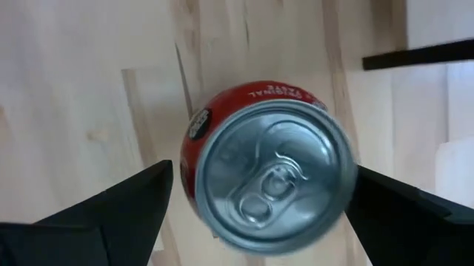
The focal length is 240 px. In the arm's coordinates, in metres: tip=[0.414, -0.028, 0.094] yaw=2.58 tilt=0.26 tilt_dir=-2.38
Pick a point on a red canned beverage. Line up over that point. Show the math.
Red canned beverage: pixel (270, 174)
Where the gripper would land: (258, 171)
Gap right in the image: about 0.001 m
Gap up in the image: about 0.006 m
Image right, in the arm's axes = (cos(yaw), sin(yaw)) = (cos(2.58), sin(2.58)) = (-0.846, 0.533)
Image up, in the arm's axes = (-sin(yaw), cos(yaw)) = (-0.533, -0.846)
Move = gap right * image right + gap up * image up = 0.001 * (-0.846, 0.533) + 0.006 * (-0.533, -0.846) = (-0.004, -0.005) m
New position = tip + move = (0.414, -0.028) + (-0.004, -0.005) = (0.410, -0.033) m
Length of the move = sqrt((-0.004)^2 + (-0.005)^2) = 0.006 m
Lined up already (within 0.02 m)? 0.006 < 0.02, so yes
